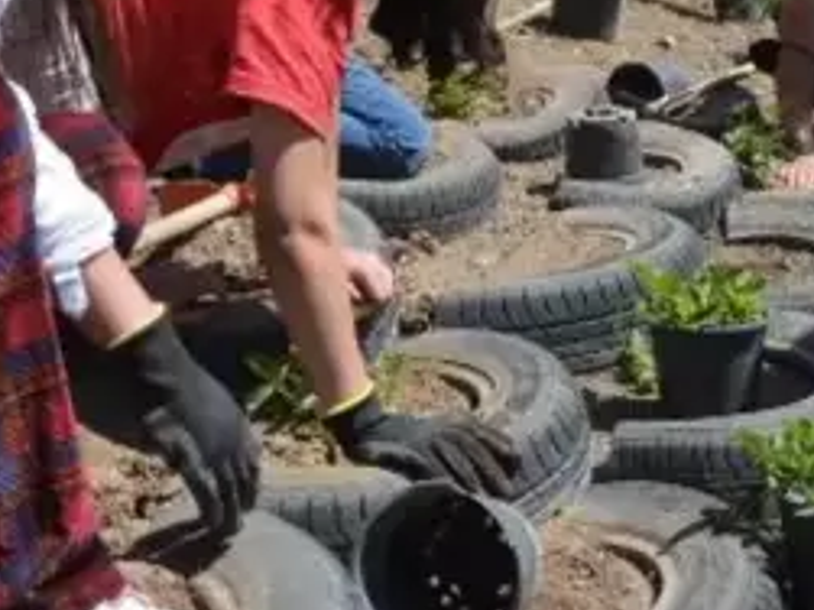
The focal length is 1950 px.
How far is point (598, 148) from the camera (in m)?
4.906
